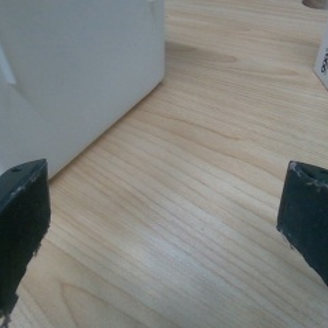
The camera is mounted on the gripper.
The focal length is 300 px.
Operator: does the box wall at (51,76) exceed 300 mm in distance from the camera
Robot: no
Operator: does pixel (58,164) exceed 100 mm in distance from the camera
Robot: yes
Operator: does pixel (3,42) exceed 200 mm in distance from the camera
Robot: no
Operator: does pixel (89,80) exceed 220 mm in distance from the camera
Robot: no
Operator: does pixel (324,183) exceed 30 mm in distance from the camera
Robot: yes
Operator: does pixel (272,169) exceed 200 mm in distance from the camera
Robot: no
